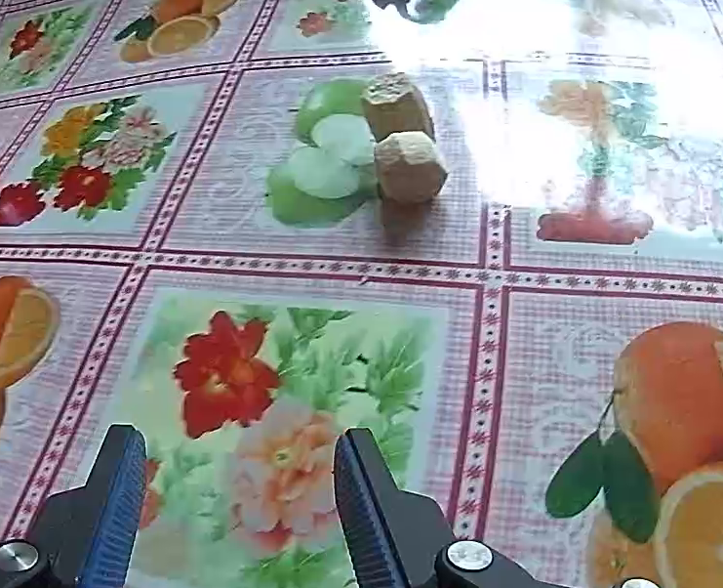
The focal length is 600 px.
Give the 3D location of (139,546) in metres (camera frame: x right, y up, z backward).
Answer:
(-0.058, -0.070, -0.145)

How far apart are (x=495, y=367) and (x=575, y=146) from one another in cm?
9.9

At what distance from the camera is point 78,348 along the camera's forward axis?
0.190 meters

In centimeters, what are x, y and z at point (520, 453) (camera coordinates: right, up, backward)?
(4.3, -4.1, -15.1)

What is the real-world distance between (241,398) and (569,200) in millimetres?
127

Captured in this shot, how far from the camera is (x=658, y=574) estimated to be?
0.124m

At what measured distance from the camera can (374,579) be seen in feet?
0.285

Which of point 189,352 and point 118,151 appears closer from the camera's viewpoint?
point 189,352

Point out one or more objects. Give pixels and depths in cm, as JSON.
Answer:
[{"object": "table", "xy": [511, 358], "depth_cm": 16.7}]

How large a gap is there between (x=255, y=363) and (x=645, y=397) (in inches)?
4.54

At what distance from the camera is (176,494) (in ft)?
0.507

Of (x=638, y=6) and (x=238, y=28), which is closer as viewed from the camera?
(x=638, y=6)

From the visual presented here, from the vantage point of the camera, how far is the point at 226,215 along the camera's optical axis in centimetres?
22.0

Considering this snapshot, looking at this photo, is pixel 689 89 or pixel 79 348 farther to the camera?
pixel 689 89

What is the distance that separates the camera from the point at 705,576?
0.121 meters

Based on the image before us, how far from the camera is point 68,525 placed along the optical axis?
81 mm

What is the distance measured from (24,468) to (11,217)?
0.447ft

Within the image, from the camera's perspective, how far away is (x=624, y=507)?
13.7 centimetres
